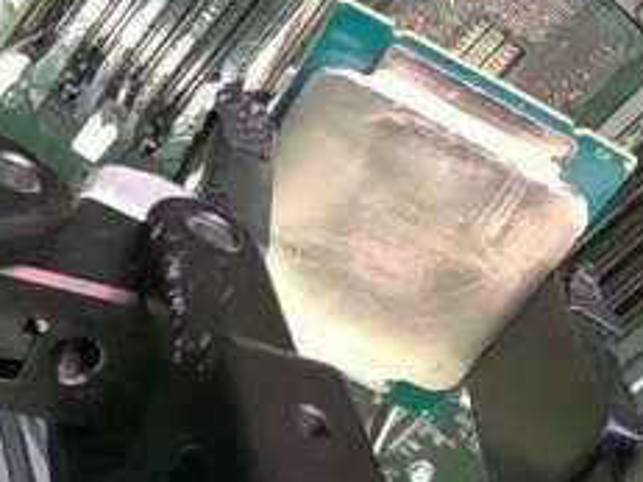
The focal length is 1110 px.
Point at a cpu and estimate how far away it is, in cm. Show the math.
Location: (424, 204)
Endpoints: (273, 142), (532, 289)
Apparent size = sqrt((532 - 273)^2 + (289 - 142)^2) = 298 px
Real size ≈ 4.1 cm
Depth = focal length * real size / apparent size = 1110 * 4.1 / 298 = 15.3 cm
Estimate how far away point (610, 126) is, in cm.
25.3
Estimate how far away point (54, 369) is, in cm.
10.6
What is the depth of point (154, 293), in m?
0.105
